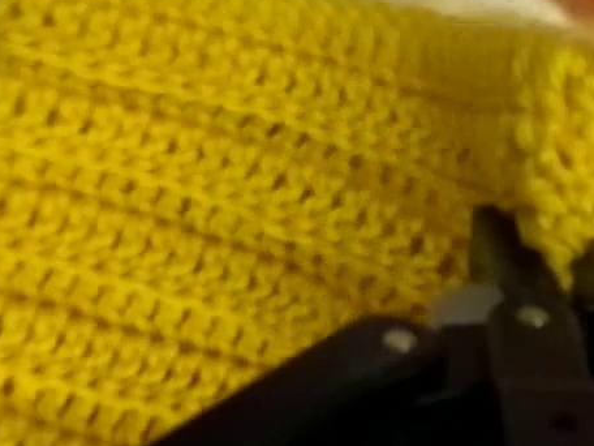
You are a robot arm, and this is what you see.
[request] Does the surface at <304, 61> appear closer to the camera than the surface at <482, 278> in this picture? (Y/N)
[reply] N
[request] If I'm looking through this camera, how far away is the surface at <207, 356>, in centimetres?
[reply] 21.4
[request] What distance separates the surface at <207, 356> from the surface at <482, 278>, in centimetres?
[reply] 8.0
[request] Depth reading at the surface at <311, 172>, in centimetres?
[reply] 20.9
